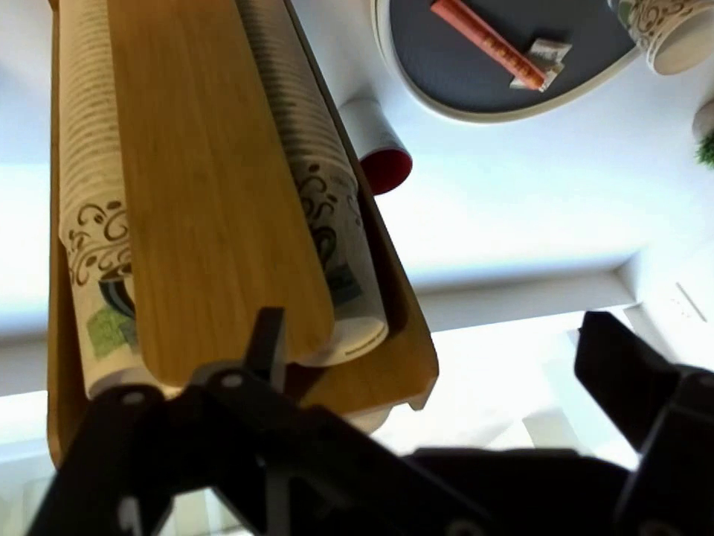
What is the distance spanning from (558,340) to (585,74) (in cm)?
93.7

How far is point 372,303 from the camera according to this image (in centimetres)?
32.1

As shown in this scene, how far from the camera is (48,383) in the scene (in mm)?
300

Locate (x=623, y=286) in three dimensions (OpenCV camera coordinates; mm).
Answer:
(711, 51, 1502)

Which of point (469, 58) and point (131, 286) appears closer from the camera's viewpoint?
point (131, 286)

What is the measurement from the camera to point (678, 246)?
4.467 feet

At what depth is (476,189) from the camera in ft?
3.292

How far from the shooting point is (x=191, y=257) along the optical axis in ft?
0.933

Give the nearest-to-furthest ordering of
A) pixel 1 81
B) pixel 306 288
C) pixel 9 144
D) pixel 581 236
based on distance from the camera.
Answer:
1. pixel 306 288
2. pixel 1 81
3. pixel 9 144
4. pixel 581 236

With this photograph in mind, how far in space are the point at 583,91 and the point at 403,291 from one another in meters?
0.619

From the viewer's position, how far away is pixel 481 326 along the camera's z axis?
1292 millimetres

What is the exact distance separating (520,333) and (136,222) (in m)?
1.250

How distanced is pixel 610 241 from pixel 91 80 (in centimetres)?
127.8

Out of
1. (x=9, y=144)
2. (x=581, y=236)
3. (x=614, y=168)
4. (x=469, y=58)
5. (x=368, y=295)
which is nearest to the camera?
(x=368, y=295)

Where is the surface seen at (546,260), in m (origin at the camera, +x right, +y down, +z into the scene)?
(0.453, -0.019, 1.340)

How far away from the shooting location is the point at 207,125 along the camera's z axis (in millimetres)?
330

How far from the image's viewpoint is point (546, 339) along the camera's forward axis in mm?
1532

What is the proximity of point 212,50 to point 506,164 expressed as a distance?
0.699 m

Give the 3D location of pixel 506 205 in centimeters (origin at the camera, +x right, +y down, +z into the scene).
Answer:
(28.9, -12.2, 107.8)

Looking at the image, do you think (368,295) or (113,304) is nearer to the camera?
(113,304)

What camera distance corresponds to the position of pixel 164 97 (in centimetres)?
33.9

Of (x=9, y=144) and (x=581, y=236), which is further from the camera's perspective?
(x=581, y=236)

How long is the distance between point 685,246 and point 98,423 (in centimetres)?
150.0
